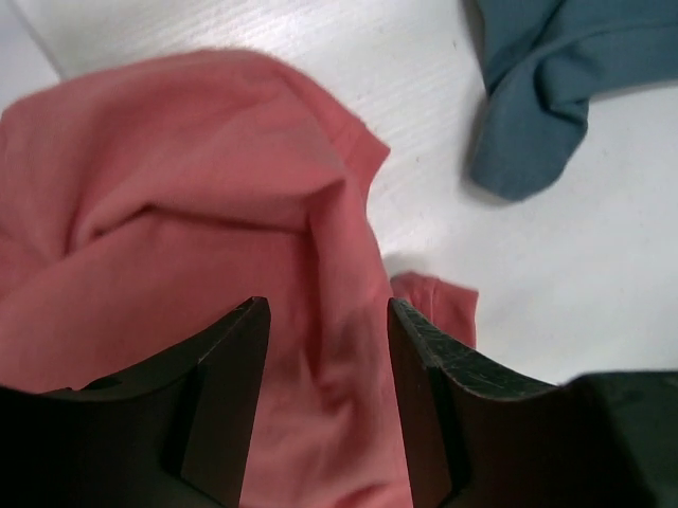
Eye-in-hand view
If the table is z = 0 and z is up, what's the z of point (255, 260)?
roughly 0.042 m
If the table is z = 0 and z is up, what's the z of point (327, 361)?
roughly 0.064 m
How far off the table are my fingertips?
roughly 0.071 m
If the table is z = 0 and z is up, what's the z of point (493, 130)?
roughly 0.016 m
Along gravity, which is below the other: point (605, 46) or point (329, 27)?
point (329, 27)
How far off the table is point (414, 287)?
roughly 0.018 m
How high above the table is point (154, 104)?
roughly 0.035 m
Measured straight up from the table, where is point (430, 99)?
roughly 0.000 m
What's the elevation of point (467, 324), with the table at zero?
roughly 0.037 m
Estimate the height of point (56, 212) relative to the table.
roughly 0.044 m
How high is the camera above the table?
roughly 0.209 m
